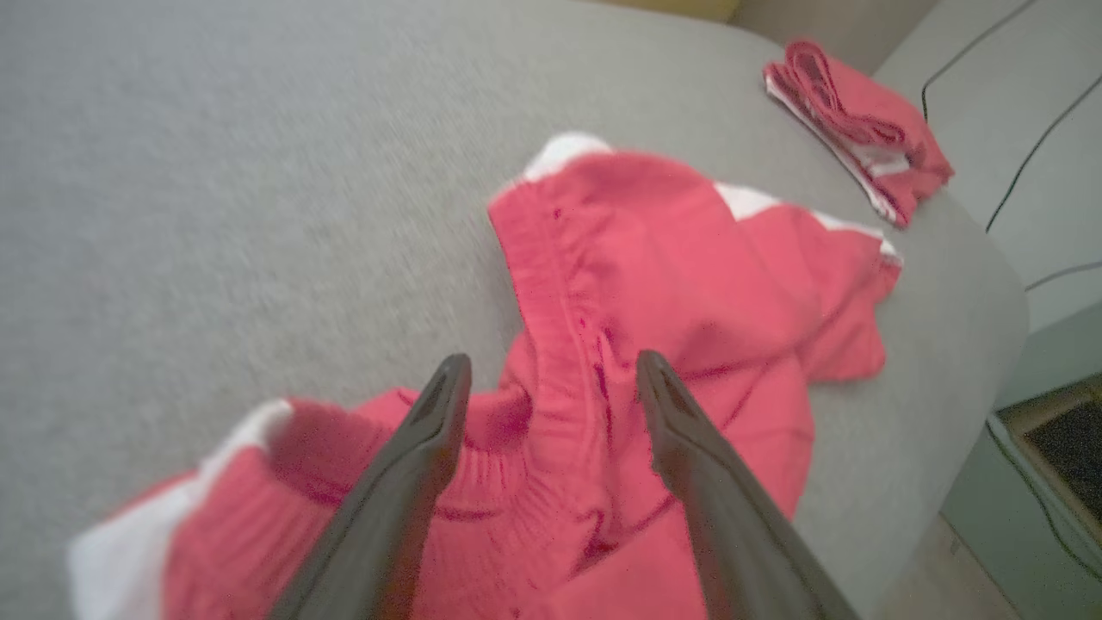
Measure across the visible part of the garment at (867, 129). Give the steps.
Real size ≈ 17.6 cm
Edge pixels: (790, 44), (929, 196)
Apparent size = √((929 - 790)² + (196 - 44)²) = 206 px
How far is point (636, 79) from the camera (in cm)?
28.6
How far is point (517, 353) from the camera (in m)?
0.138
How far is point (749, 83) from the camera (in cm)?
36.2
